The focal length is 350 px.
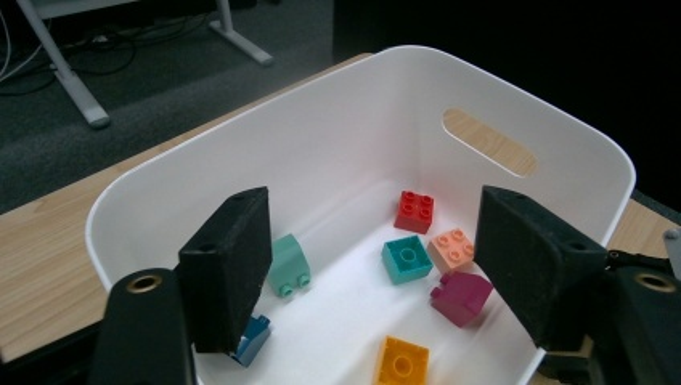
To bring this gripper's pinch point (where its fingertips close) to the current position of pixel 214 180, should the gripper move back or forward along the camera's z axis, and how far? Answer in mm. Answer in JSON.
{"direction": "forward", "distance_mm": 97}

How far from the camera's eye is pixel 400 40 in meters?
1.160

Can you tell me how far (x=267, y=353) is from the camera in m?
0.253

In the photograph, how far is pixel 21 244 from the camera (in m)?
0.295

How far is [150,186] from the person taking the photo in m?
0.178

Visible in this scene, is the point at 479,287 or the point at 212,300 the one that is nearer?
the point at 212,300

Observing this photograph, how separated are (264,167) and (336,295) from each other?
12.3 cm

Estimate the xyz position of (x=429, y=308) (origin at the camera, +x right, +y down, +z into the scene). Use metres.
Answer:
(0.073, 0.095, 0.285)

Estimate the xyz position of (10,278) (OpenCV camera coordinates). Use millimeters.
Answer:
(-263, 68, 276)

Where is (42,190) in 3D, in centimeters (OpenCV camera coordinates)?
(-95.7, -1.0, 110.9)

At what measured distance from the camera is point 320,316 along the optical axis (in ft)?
0.901

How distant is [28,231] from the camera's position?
0.304 metres

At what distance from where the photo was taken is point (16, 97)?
1389 mm

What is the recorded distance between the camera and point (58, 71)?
4.626 feet

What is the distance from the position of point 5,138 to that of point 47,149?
0.170 m

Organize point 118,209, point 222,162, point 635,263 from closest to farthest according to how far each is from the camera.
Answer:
point 118,209 < point 222,162 < point 635,263

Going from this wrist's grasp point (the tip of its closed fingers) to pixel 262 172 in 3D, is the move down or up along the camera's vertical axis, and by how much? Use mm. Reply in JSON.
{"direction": "up", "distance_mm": 22}

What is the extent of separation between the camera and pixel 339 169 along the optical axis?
30.9 cm

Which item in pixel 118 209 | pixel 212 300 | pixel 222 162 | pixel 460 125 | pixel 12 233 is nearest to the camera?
pixel 212 300

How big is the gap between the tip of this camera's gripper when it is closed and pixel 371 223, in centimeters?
22.0

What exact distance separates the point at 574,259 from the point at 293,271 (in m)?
0.225

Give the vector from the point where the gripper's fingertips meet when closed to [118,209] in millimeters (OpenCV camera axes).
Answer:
(-116, 0, 51)

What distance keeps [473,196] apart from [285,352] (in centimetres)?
20.3

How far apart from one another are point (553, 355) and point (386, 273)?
5.23 inches

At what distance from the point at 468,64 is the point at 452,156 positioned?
0.264ft

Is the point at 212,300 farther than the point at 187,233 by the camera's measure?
No

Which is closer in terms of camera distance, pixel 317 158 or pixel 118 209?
pixel 118 209
